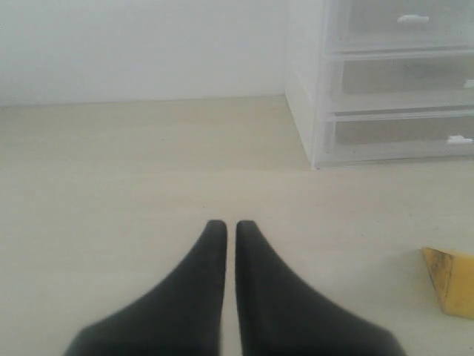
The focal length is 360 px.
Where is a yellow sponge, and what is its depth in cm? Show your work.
Position in the image: (452, 268)
Endpoints: (447, 251), (447, 313)
Span in the image = 313 − 251 = 62 px
Actual span ≈ 5.0 cm
Distance from the camera = focal length × actual span ÷ span in the image = 360 × 5.0 ÷ 62 = 29.0 cm
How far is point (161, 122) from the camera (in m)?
0.627
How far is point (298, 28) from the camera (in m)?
0.524
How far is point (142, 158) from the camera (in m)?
0.531
